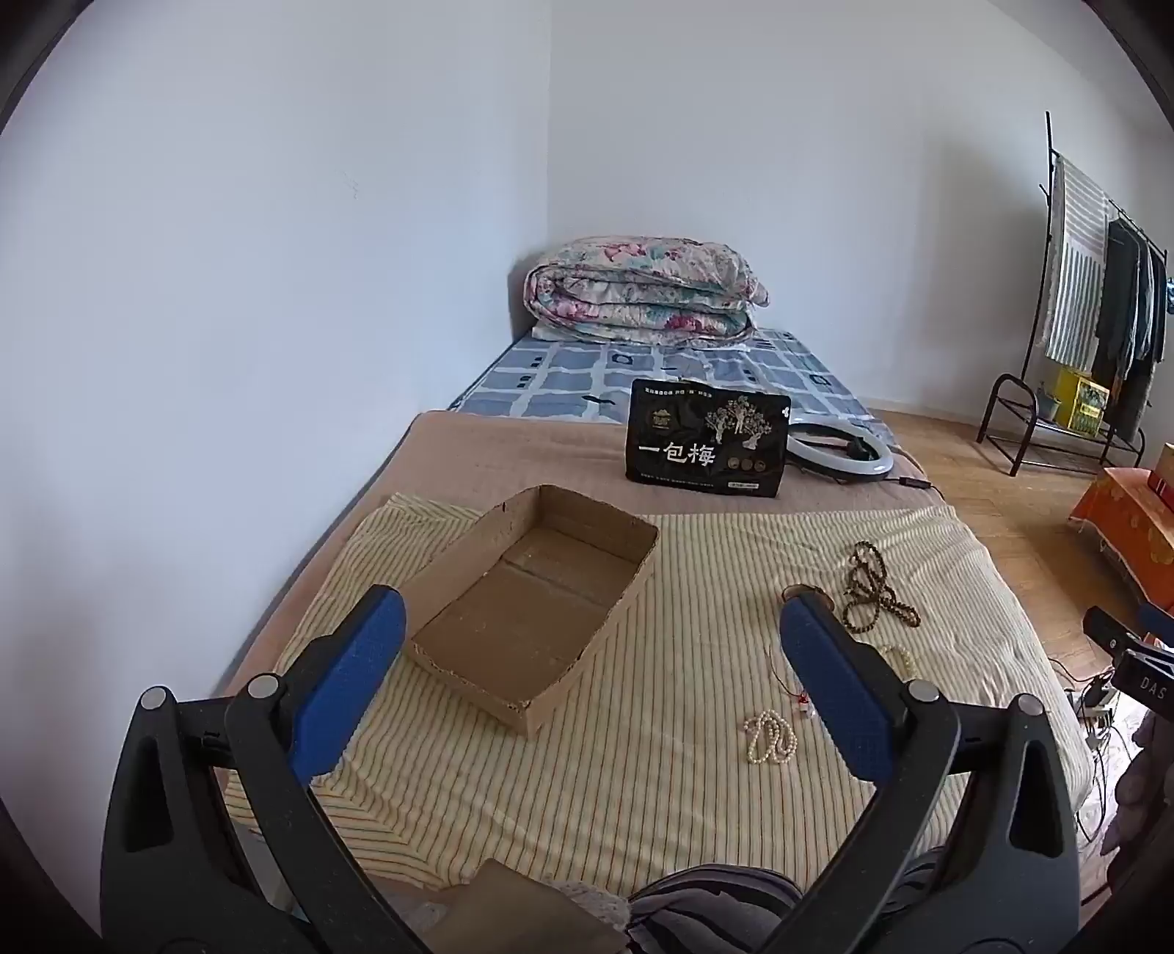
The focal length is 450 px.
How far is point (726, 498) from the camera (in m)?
0.638
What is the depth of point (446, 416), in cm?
81.9
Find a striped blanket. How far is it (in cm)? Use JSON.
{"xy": [637, 783], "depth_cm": 29.4}
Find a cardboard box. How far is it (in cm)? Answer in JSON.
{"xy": [511, 614], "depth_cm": 44.1}
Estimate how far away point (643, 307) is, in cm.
131.6
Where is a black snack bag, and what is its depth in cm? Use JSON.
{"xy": [695, 435], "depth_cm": 64.1}
